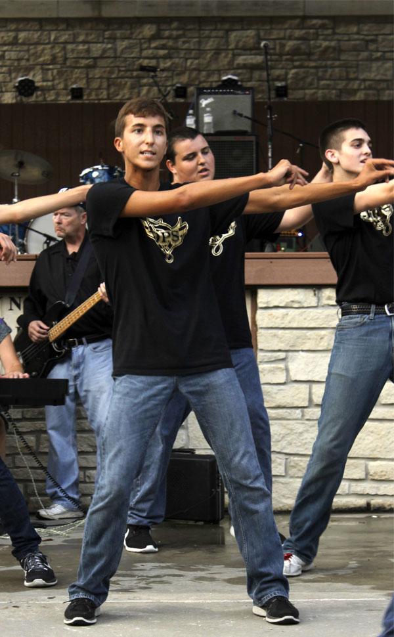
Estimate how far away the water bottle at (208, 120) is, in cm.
1928.1
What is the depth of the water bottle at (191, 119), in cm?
2184.4
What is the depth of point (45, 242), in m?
18.74
